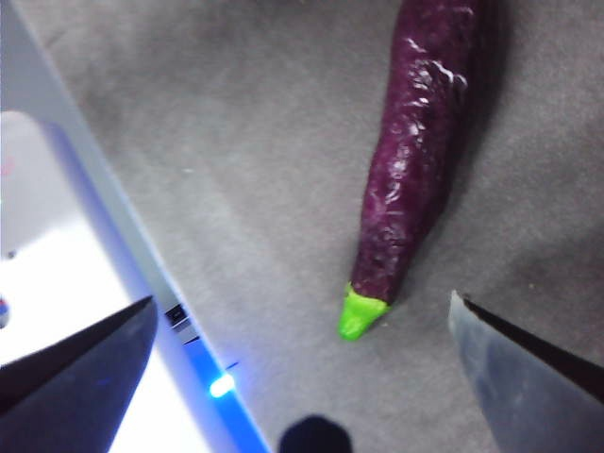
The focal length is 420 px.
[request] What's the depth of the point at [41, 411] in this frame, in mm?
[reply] 79
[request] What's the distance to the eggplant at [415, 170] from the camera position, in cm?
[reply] 17.5
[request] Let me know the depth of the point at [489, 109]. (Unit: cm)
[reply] 19.5
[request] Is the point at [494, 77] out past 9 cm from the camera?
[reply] yes
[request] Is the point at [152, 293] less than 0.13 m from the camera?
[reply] no
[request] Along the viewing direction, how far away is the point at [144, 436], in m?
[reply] 0.241
